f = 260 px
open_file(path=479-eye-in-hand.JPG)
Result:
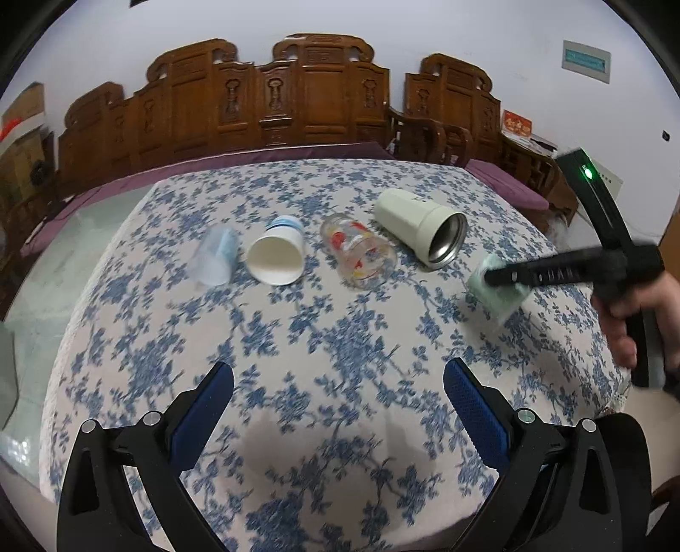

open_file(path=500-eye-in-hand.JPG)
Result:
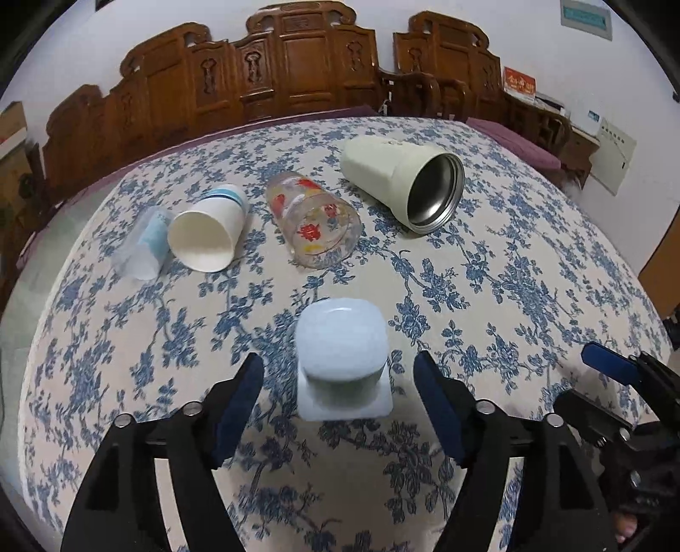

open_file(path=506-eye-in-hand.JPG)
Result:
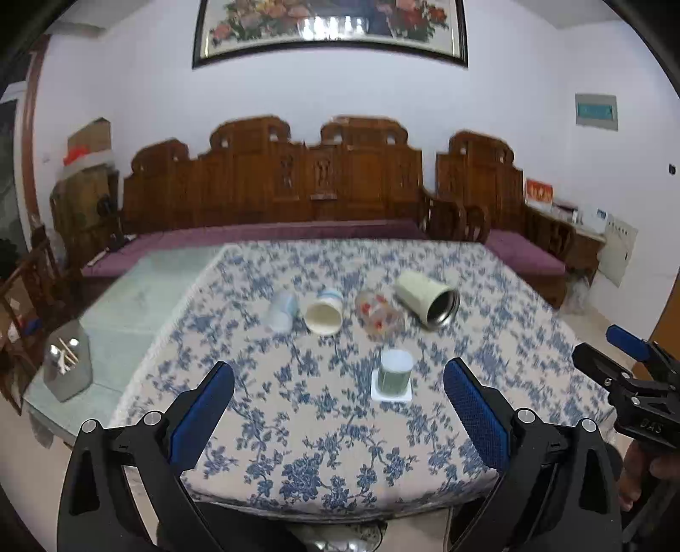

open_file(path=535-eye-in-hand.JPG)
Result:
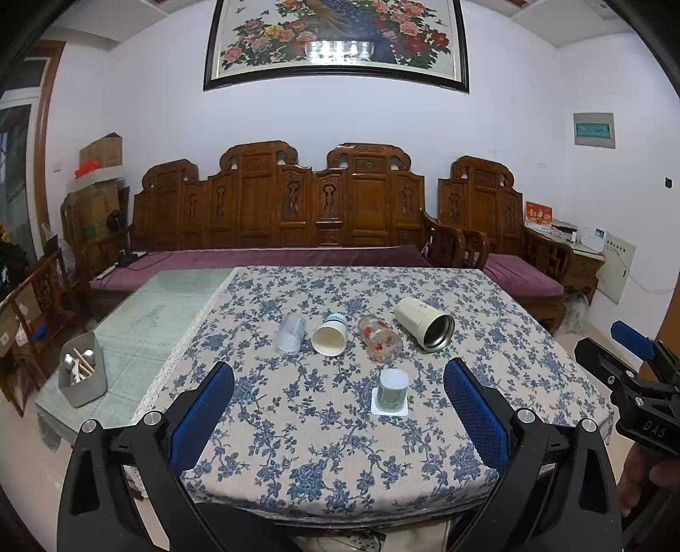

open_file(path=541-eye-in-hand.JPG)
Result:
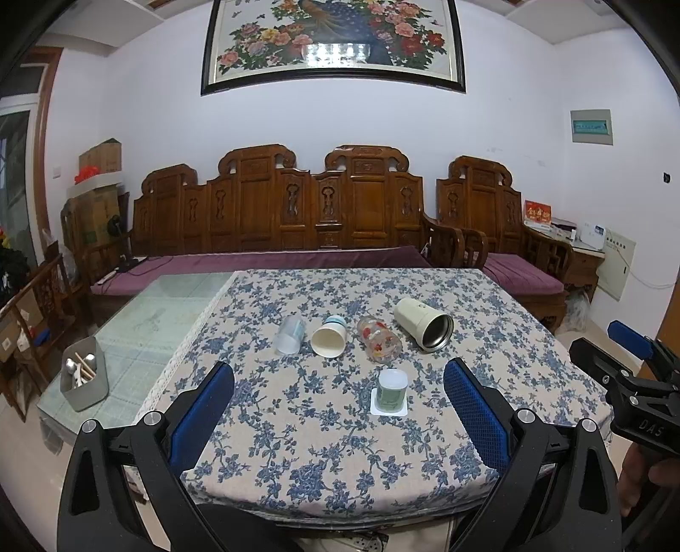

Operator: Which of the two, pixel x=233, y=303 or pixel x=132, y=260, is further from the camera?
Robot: pixel x=132, y=260
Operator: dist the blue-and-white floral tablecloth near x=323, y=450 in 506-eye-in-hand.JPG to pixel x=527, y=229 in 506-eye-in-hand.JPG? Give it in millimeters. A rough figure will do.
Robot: 1842
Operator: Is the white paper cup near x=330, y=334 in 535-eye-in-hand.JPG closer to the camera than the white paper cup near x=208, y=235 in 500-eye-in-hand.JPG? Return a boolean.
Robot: false
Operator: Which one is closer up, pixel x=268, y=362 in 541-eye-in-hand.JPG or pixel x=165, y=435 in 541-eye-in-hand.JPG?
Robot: pixel x=165, y=435 in 541-eye-in-hand.JPG
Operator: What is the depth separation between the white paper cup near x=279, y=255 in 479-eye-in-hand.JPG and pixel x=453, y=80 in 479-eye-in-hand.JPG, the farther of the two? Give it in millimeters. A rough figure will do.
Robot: 761
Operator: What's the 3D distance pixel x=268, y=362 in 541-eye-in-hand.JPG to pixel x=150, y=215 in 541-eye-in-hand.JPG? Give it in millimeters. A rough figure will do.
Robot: 1779
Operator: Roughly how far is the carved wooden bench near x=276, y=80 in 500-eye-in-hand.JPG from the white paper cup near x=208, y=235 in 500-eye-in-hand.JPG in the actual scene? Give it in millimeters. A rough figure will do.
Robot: 1176
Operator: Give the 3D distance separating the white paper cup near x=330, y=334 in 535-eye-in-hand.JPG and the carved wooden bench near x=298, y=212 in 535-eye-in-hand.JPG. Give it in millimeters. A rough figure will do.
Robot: 1203
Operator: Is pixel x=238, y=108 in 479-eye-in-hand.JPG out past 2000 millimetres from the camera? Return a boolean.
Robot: false
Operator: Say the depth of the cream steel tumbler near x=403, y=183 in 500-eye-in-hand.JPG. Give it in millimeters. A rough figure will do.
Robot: 215
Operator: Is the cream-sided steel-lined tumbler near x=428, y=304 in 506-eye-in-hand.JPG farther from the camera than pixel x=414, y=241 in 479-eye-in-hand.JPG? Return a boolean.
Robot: true
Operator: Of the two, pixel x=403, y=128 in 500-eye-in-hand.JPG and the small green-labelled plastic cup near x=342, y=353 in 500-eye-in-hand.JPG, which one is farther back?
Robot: pixel x=403, y=128 in 500-eye-in-hand.JPG
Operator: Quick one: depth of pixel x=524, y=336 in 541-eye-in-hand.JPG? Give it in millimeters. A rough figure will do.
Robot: 562
